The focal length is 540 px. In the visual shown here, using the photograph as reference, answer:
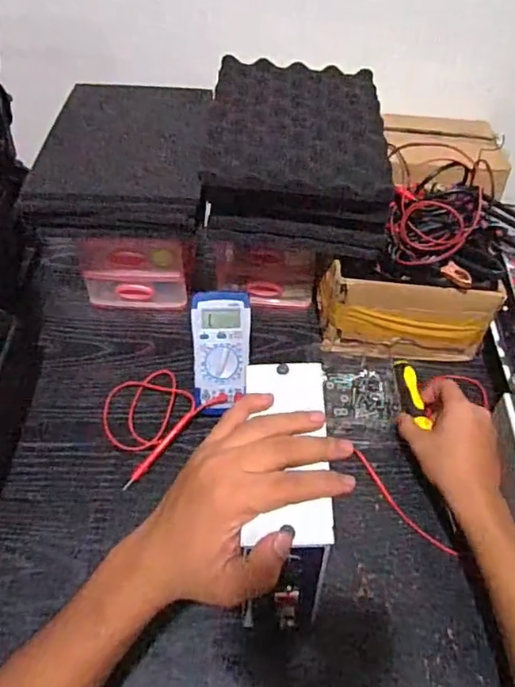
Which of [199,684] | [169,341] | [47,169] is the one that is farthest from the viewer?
[169,341]

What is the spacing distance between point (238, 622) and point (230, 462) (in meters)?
0.218

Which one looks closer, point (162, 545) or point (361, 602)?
point (162, 545)

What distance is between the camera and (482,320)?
0.627 meters

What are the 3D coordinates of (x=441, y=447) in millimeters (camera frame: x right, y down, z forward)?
(188, 103, 548)

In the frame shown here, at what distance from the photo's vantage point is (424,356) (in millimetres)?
700

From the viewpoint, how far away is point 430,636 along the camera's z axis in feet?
1.686

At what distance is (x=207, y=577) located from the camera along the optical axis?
1.195 ft

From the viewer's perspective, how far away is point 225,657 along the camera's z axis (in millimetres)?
506

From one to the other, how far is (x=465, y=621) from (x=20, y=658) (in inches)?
14.80

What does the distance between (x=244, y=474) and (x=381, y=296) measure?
1.060 ft

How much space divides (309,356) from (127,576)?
367 millimetres

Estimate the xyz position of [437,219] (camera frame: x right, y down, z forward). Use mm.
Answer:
(215, -149, 622)

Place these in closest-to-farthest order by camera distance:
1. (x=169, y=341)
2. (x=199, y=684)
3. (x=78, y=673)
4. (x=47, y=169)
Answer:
(x=78, y=673) < (x=199, y=684) < (x=47, y=169) < (x=169, y=341)

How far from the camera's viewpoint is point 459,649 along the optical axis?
50.6 cm

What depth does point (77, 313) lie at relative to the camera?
752 millimetres

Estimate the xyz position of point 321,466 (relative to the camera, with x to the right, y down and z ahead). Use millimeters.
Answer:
(47, 85, 393)

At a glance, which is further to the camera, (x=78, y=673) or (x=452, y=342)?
(x=452, y=342)

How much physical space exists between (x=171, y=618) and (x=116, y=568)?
0.162 m

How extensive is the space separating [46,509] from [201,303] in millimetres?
267

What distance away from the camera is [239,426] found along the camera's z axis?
40.1 cm

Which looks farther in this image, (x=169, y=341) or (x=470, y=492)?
(x=169, y=341)

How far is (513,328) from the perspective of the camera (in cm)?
60.3
